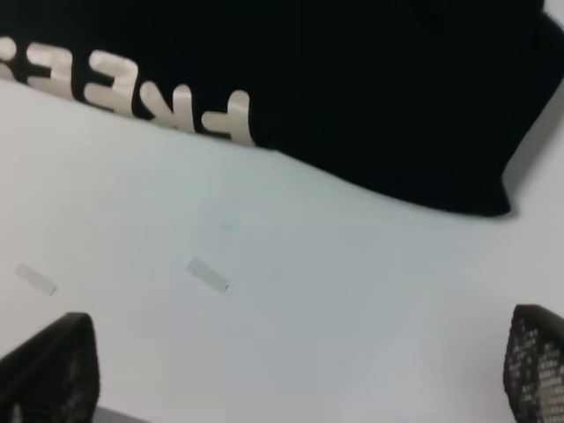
<question>What's the camera's distance to the spot at (433,366)?</question>
<answer>35.9 cm.</answer>
<question>what depth is the spot at (213,317) at</question>
<answer>37.1 cm.</answer>
<question>Quick check: how far is the spot at (315,149) from the spot at (350,304)?</question>
<answer>10.8 cm.</answer>
<question>Range to the spot at (315,149)?</question>
<answer>32.5 cm.</answer>
<question>If you measured straight from the spot at (406,240) to the spot at (303,85) with a ruler, what would you get?</question>
<answer>12.0 cm.</answer>
<question>Guess how far the spot at (406,240) is from the lens.</question>
<answer>35.0 cm.</answer>
